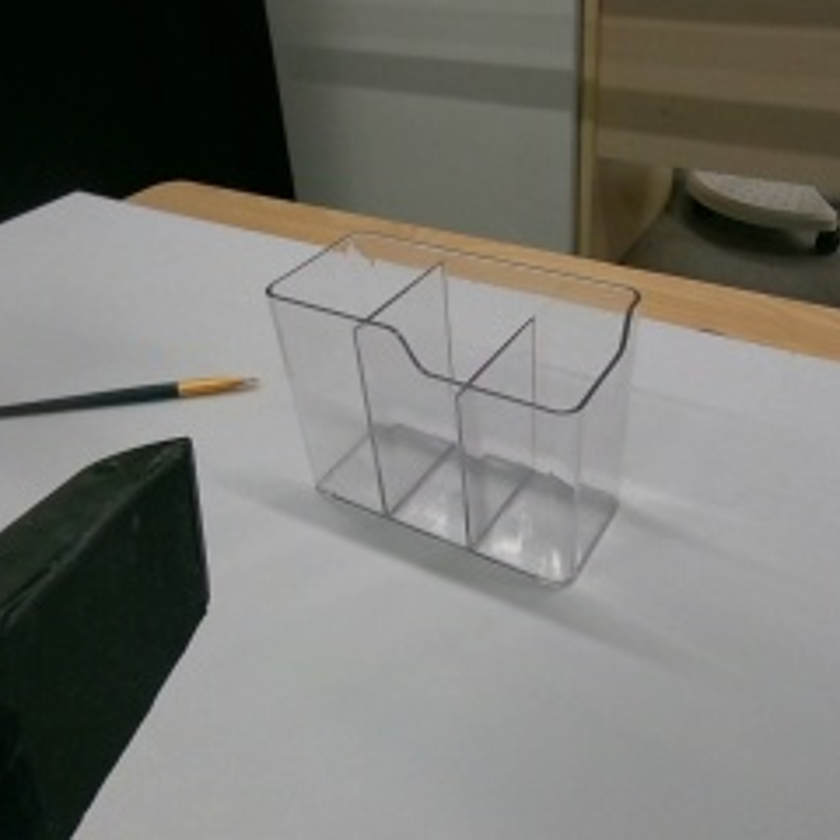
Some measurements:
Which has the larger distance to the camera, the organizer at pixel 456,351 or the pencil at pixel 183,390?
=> The pencil.
